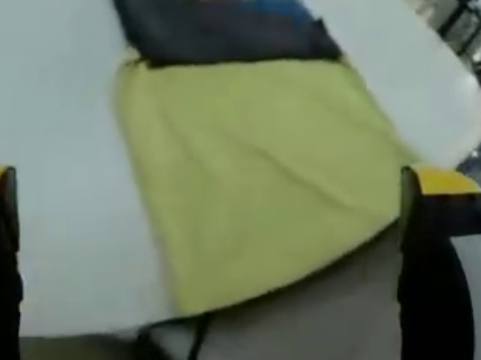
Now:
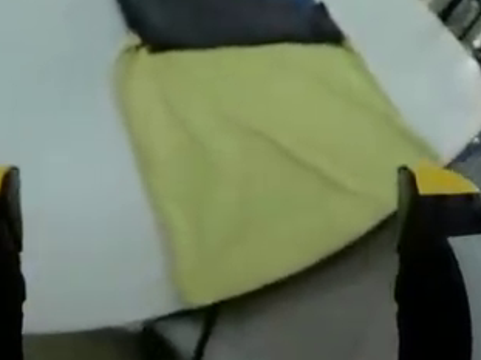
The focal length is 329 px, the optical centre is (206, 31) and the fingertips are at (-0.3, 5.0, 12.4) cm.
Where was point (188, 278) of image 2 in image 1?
[183, 286]
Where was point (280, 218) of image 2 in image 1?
[277, 230]
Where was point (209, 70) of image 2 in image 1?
[208, 86]
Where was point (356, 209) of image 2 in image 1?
[353, 223]
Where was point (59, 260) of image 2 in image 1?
[57, 264]
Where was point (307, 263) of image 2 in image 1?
[304, 273]
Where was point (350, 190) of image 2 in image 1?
[347, 206]
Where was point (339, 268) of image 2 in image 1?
[337, 278]
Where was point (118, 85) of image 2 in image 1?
[117, 99]
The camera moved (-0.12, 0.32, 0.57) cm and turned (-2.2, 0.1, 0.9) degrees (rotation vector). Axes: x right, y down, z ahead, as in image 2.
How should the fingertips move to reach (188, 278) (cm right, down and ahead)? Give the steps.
Match in image 1: (183, 286)
Lens distortion: too large to triangulate
Depth ≈ 17.6 cm
Right of the camera ≈ -1.2 cm
Down from the camera ≈ 16.7 cm
From the fingertips = (right, down, depth) - fingertips = (-1.2, 16.7, 17.6) - (-0.3, 5.0, 12.4) = (-0.9, 11.7, 5.2) cm
Would closing now pinch that exact spot? no
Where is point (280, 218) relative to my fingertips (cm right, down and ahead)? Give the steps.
Match in image 1: (277, 230)
Lens distortion: too large to triangulate
Depth ≈ 23.3 cm
Right of the camera ≈ 6.1 cm
Down from the camera ≈ 15.3 cm
From the fingertips = (right, down, depth) - fingertips = (6.1, 15.3, 23.3) - (-0.3, 5.0, 12.4) = (6.4, 10.3, 10.9) cm
Would closing now pinch that exact spot? no
